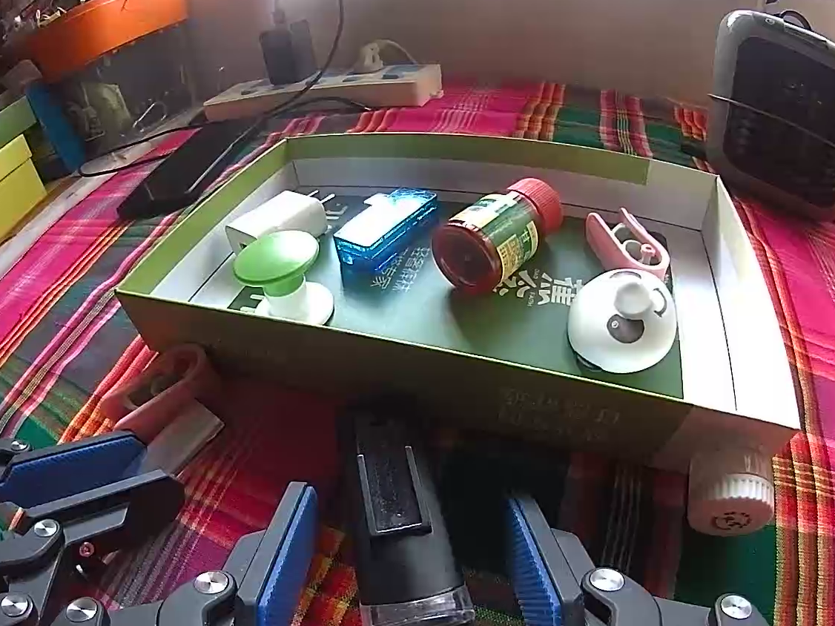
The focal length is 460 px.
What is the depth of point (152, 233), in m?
0.262
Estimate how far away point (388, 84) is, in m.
0.346
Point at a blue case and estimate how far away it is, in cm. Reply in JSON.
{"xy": [396, 217], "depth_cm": 19.6}
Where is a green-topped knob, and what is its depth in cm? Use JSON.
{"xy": [276, 264], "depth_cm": 15.6}
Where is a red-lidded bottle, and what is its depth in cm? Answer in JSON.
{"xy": [490, 237], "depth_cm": 15.7}
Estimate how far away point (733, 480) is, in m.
0.095
